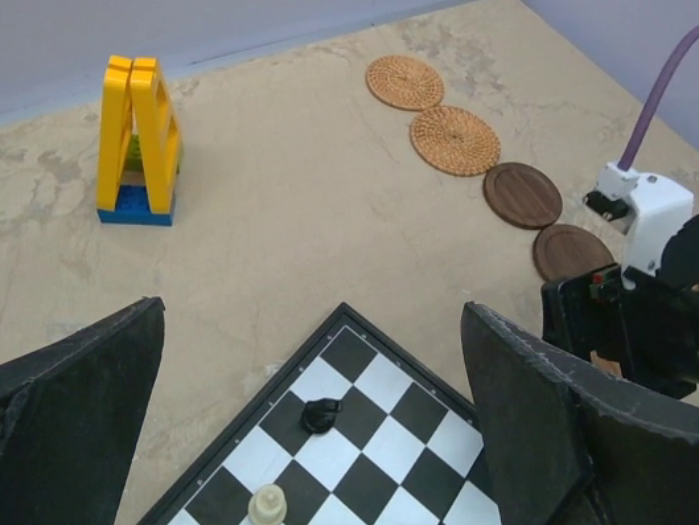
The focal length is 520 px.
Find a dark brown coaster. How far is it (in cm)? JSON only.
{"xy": [521, 192], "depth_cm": 56.9}
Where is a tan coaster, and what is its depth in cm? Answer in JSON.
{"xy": [451, 138], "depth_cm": 60.4}
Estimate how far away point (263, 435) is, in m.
0.374
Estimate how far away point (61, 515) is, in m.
0.092
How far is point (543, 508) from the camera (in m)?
0.090
